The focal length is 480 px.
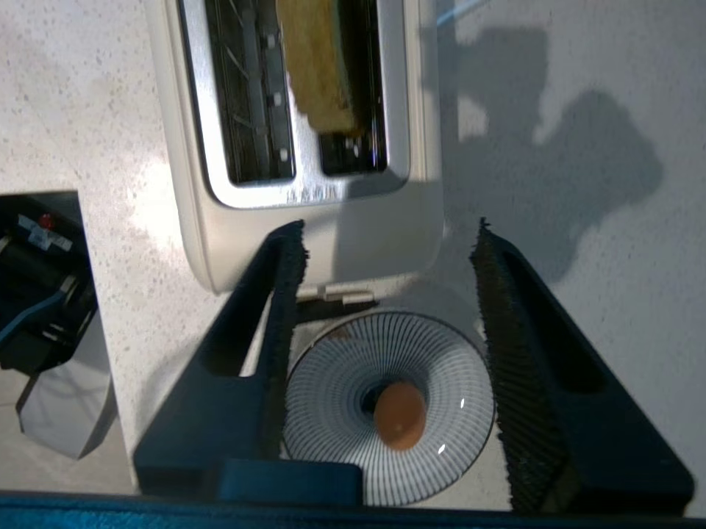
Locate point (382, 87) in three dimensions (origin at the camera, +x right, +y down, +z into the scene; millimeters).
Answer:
(12, -71, 191)

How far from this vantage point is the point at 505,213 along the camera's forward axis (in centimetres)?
40.8

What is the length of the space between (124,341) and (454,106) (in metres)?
0.334

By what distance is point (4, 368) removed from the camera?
3.721ft

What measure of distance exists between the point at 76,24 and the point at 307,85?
0.270 meters

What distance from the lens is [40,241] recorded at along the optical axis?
0.930m

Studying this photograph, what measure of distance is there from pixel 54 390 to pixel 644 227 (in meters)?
1.106

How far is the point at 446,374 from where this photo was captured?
0.390 m

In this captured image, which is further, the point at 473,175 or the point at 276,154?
the point at 473,175

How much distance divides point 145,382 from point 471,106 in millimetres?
357

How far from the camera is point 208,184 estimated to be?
20.2cm

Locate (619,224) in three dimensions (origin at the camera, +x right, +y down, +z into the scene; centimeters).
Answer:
(23.3, -3.5, 41.9)

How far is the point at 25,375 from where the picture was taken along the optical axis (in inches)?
48.52

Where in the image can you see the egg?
[400,416]

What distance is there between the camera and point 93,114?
1.156 ft

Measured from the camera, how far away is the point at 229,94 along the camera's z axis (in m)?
0.198

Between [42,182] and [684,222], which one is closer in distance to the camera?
[42,182]
